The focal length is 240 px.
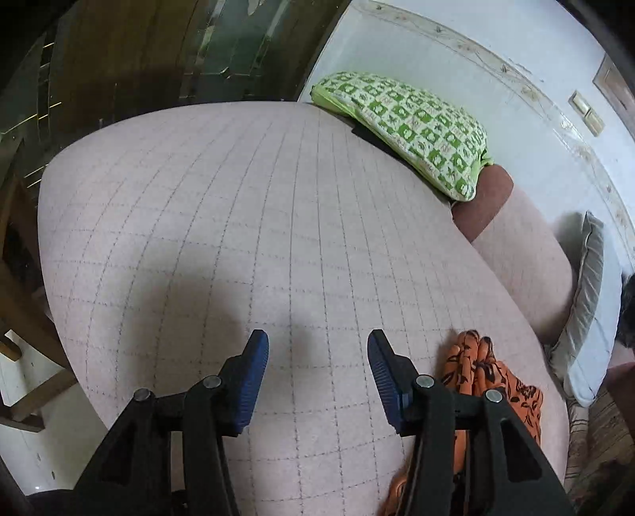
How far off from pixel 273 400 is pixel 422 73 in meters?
0.964

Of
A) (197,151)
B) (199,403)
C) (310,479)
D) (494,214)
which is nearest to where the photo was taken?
(199,403)

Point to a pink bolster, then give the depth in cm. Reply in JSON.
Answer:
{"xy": [516, 245], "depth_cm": 44.8}

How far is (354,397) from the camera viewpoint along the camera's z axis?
0.196 meters

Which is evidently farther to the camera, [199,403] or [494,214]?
[494,214]

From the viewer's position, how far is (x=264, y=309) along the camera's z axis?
219 millimetres

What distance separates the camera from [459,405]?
6.5 cm

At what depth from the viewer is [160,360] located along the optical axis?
0.151 metres

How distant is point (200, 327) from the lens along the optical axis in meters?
0.183

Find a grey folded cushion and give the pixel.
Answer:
(587,293)

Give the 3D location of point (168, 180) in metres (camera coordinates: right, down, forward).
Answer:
(-0.191, -0.117, 0.261)

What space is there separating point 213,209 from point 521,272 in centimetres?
66.2

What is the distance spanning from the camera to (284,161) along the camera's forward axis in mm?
392

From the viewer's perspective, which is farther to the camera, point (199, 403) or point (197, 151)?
point (197, 151)

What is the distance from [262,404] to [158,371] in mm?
84

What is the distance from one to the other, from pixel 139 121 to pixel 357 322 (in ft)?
1.690

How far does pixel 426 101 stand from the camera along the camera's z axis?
0.513 meters

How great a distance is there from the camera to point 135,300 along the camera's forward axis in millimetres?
167

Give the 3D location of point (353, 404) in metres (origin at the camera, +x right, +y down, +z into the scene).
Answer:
(0.033, 0.119, 0.191)

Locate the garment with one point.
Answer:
(476, 365)
